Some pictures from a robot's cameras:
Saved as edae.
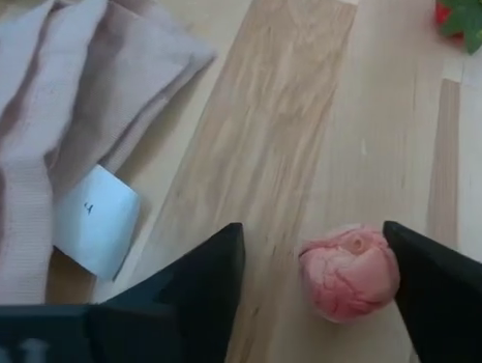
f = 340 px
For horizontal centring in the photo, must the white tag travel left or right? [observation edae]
right

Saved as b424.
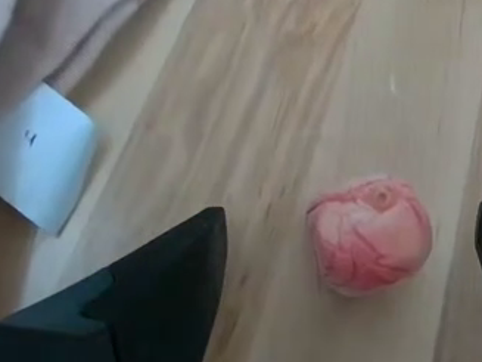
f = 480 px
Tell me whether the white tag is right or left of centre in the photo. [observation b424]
left

